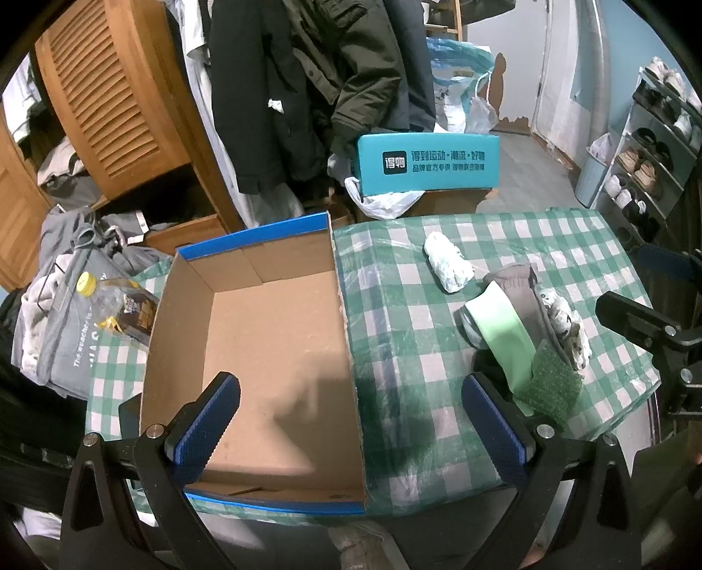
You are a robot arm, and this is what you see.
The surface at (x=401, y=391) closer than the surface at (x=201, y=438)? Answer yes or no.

No

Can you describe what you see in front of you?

I see a cluttered room with a table covered in a green and white checked cloth, holding an open, empty cardboard box and a small pile of fabric items, with hanging clothes, a wooden louvered door and a shoe rack around it.

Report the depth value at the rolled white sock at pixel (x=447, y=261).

13.3 inches

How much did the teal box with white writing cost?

I can't tell what it cost from the photo.

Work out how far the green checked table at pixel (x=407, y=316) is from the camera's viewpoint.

13.4 inches

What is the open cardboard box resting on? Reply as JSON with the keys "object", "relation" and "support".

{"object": "open cardboard box", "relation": "on", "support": "table with a checked cloth"}

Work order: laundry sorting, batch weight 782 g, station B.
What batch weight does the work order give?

The work order gives a batch weight of 782 g.

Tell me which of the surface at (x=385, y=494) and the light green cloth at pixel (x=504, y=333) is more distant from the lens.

The light green cloth at pixel (x=504, y=333)

